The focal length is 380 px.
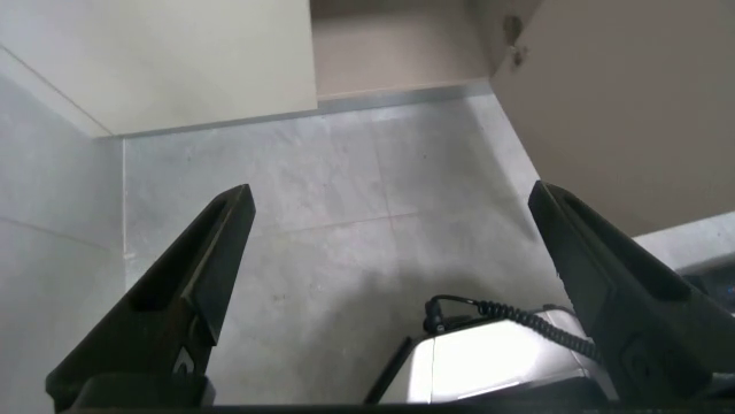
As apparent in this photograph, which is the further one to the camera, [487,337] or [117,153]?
[117,153]

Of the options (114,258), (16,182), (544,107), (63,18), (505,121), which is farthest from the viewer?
(505,121)

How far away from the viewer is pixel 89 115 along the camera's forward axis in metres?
0.627

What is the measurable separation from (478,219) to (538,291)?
203mm

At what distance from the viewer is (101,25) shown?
474mm

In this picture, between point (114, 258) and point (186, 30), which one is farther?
point (114, 258)

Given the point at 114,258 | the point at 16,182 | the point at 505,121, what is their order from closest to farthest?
the point at 16,182
the point at 114,258
the point at 505,121

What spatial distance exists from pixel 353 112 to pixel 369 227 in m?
0.285

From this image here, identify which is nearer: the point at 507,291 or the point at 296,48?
the point at 296,48

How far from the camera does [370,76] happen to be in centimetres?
74.7

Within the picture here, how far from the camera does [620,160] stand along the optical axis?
1.680 feet

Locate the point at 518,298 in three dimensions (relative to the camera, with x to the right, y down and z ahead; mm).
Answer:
(328, 183, 798)

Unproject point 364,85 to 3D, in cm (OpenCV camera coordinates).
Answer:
(-0.4, -25.7, 74.5)

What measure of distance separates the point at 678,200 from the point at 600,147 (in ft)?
0.434

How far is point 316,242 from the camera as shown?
80.4cm

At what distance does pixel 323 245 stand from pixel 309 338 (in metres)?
0.193

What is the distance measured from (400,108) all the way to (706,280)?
0.835 m

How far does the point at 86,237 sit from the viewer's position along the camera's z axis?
2.134 feet

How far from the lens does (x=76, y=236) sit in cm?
62.4

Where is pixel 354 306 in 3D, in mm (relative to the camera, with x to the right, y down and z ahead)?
(-26, 193, 774)

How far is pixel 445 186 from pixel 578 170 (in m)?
0.317

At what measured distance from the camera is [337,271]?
2.591 ft

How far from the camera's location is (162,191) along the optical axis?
800 mm
